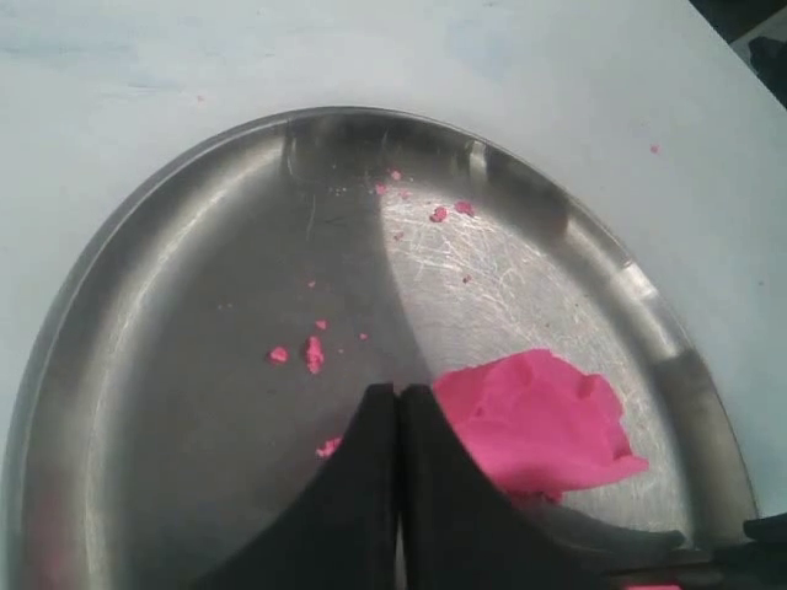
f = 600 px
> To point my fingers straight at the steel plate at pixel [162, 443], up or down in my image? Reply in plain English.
Looks like down.
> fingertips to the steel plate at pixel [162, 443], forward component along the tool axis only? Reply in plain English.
The steel plate at pixel [162, 443]: 26 millimeters.
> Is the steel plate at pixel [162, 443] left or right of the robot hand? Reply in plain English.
My answer: left.
